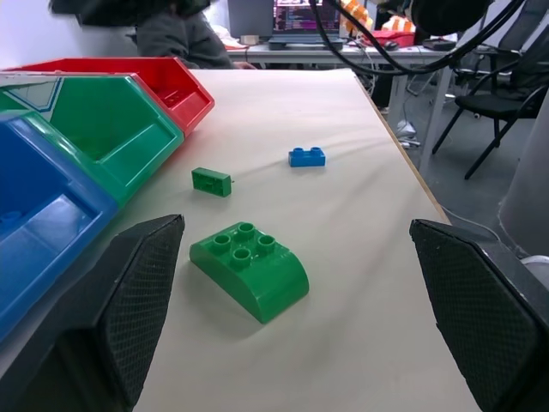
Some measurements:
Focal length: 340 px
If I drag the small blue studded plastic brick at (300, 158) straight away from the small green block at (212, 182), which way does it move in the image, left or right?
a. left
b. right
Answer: b. right
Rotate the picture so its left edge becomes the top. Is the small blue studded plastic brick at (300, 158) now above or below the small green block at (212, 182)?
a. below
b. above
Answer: a. below
